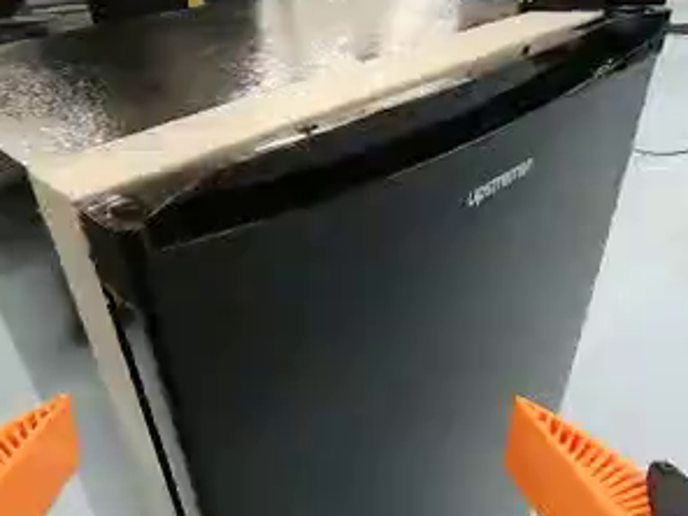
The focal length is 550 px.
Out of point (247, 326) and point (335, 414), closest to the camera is point (247, 326).
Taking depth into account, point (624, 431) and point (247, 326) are 108.2 cm apart.
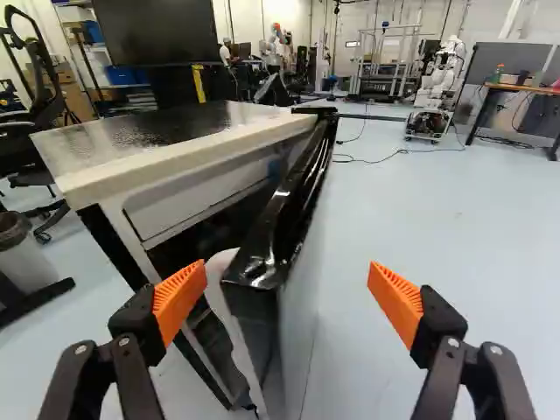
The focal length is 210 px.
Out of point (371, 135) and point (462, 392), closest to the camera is point (462, 392).
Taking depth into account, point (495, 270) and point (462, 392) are 74.4 cm apart.
